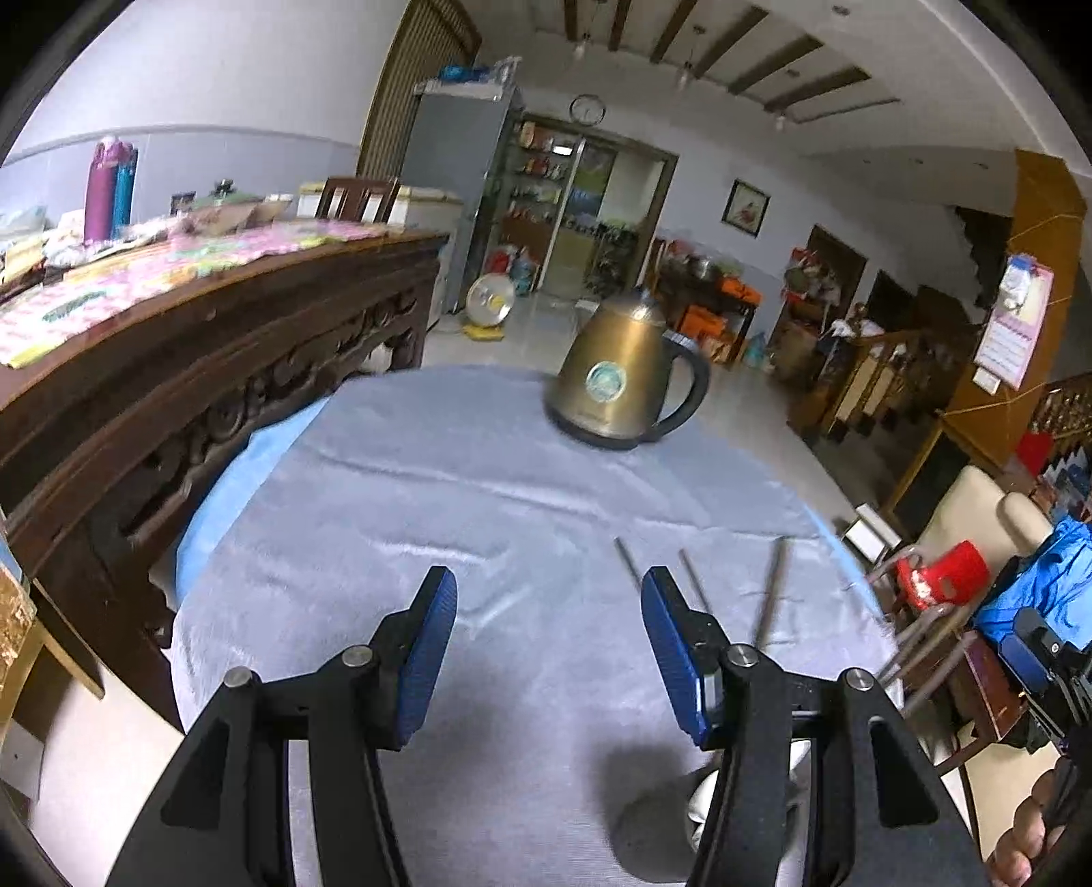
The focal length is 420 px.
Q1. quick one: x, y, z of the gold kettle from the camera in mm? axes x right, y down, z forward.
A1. (100, -121, 557)

